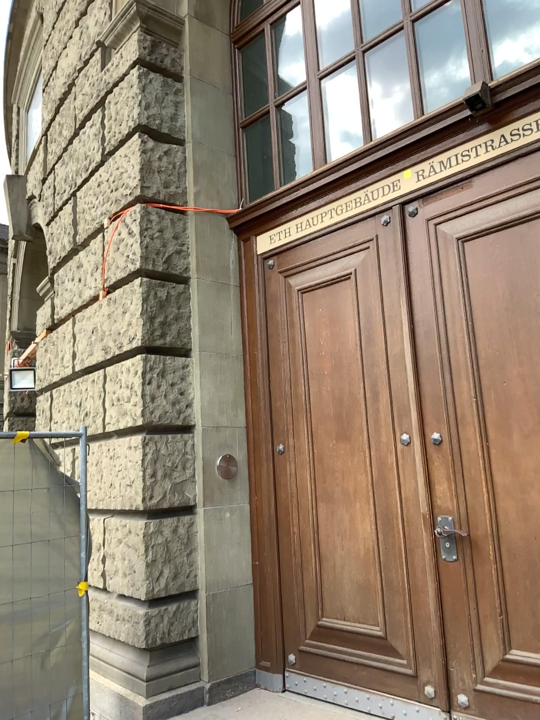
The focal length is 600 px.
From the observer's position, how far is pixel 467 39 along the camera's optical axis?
3.19 metres

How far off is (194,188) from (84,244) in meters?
1.10

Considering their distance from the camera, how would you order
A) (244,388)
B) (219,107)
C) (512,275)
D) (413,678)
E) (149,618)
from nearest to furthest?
(512,275), (413,678), (149,618), (244,388), (219,107)

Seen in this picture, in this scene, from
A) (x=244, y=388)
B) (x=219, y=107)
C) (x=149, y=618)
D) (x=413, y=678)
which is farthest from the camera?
(x=219, y=107)

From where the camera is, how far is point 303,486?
12.3 ft

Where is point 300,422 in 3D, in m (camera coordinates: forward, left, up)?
(3.83, -0.19, -0.41)

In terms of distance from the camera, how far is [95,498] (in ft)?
13.2

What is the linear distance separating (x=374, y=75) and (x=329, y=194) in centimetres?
76

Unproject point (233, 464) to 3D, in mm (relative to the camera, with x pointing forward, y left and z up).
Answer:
(4055, 254, -715)

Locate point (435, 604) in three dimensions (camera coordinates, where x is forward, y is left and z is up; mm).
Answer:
(3062, -839, -1256)

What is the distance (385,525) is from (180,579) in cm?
133

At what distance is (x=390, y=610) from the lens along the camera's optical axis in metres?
3.25

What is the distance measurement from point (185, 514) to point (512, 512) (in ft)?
6.40

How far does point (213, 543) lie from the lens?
12.7ft

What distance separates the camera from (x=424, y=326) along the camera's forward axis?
10.7ft

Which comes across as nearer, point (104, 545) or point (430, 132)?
point (430, 132)

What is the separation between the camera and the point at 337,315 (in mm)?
3695

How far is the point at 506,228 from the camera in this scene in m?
2.97

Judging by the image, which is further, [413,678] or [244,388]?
[244,388]

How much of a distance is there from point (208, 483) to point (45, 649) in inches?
52.1

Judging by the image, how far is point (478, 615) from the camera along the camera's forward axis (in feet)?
9.54

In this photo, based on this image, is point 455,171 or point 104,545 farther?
point 104,545

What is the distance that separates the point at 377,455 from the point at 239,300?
5.09ft
